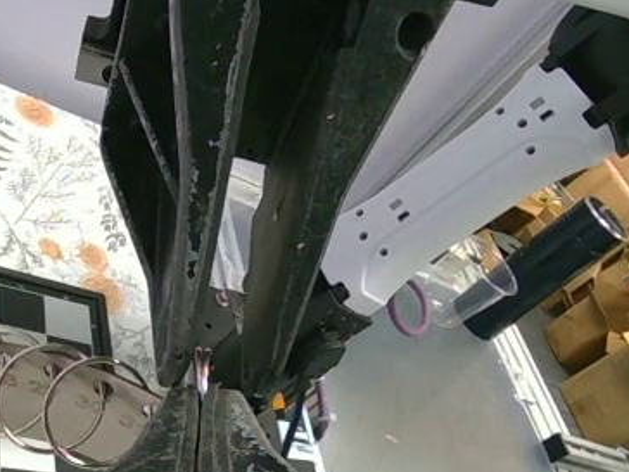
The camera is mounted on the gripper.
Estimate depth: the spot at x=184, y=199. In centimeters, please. Close to 14.5 cm.
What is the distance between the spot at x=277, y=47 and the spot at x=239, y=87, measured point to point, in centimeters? Somewhere around 3.0 cm.
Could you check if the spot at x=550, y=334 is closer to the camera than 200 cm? No
